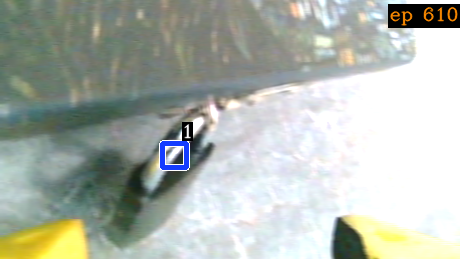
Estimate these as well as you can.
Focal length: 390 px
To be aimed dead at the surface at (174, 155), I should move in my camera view up.
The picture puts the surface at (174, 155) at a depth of 10 cm.
